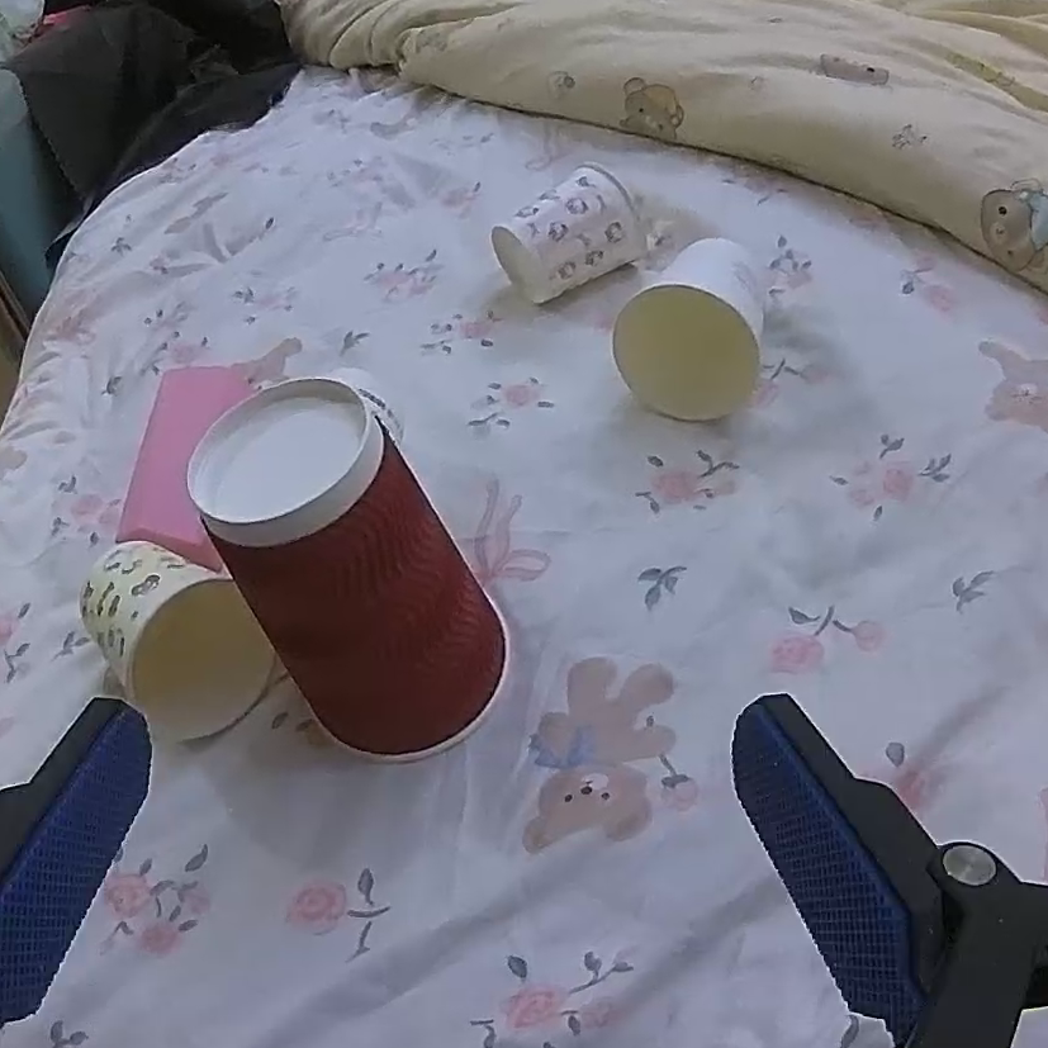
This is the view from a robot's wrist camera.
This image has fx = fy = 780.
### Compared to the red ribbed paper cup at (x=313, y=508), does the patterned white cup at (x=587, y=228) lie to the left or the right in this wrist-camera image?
right

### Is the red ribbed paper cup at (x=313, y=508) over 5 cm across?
yep

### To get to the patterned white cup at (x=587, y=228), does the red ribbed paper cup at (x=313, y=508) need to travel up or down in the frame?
up

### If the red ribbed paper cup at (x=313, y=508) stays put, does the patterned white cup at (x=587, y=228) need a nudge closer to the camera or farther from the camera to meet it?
closer

